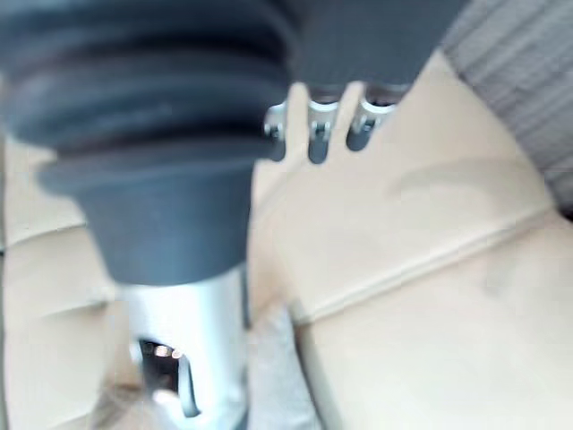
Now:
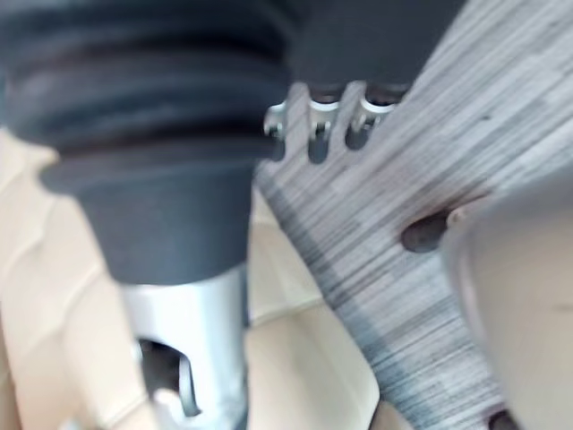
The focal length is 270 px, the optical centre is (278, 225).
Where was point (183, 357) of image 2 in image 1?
on the gripper
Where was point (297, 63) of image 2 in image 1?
on the gripper
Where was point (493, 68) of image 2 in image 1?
out of view
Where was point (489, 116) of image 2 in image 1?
out of view
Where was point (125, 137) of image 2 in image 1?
on the gripper
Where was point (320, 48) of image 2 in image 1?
on the gripper
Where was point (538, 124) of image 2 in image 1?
out of view
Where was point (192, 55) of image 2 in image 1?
on the gripper
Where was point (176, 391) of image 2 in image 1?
on the gripper
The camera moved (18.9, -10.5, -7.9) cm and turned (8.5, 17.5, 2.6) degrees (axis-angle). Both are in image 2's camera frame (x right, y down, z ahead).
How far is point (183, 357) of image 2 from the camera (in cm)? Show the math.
In image 1: it moves with the camera, so can't triangulate
Depth ~ 5.8 cm
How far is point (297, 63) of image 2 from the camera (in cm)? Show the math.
In image 1: it moves with the camera, so can't triangulate
Depth ~ 6.5 cm
